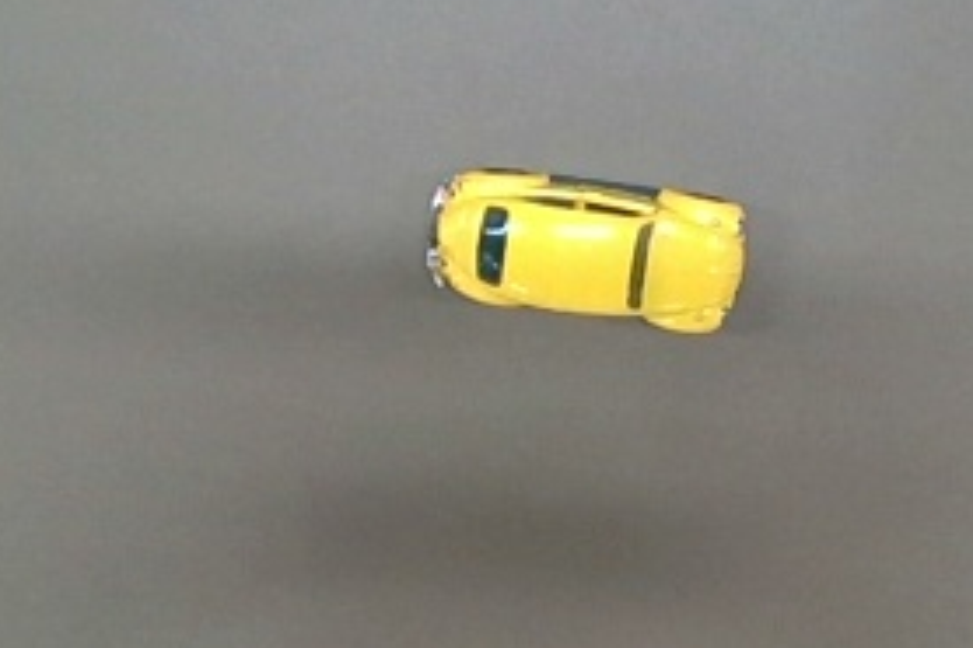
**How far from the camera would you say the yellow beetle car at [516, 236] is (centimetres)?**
45.2 cm

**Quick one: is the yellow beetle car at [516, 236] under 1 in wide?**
Nope

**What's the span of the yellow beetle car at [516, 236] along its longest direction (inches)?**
4.2 in

